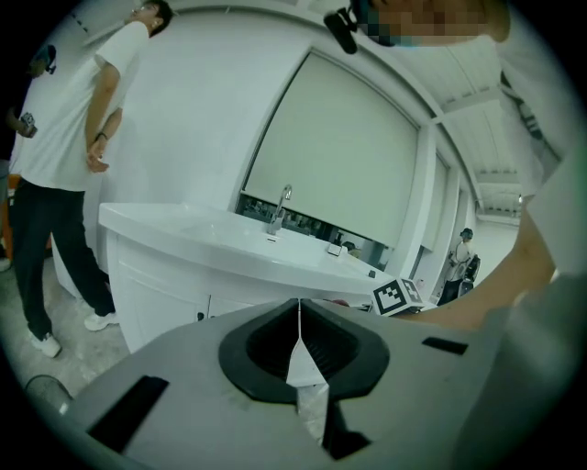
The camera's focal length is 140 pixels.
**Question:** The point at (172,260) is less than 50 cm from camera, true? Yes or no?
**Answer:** Yes

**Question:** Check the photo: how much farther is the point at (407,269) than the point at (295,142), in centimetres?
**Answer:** That's about 31.2 cm.

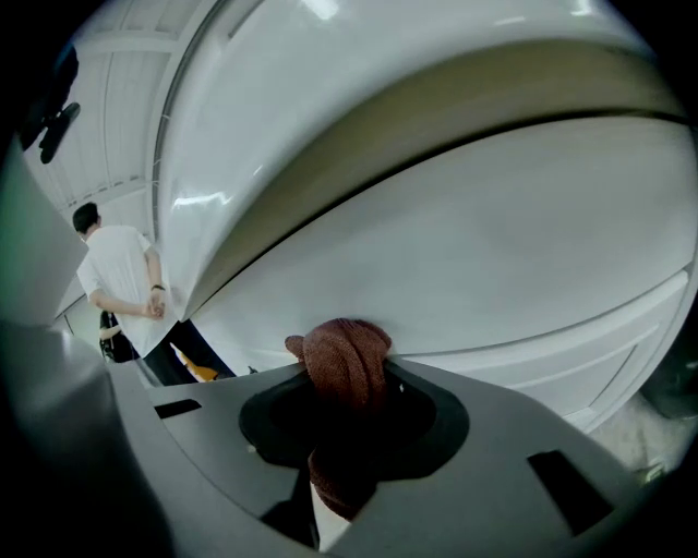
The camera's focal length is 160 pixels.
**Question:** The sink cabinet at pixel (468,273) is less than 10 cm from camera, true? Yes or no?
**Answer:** Yes

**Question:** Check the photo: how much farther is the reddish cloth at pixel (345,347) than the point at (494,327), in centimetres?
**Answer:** That's about 2.5 cm.

